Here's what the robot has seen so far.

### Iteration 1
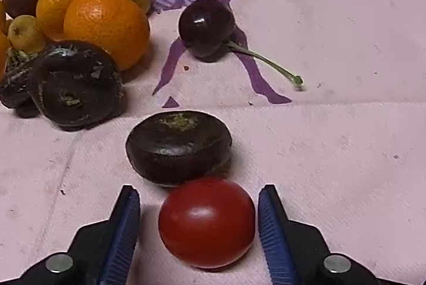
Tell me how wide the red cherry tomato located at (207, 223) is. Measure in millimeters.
30

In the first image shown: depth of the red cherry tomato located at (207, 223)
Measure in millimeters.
102


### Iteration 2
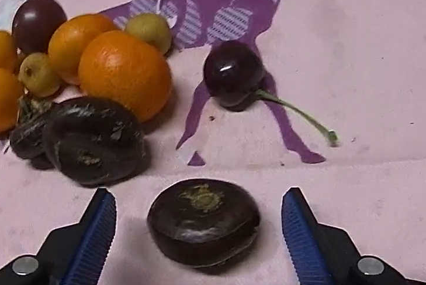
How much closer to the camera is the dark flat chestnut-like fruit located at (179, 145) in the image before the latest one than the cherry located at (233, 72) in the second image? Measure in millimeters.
39

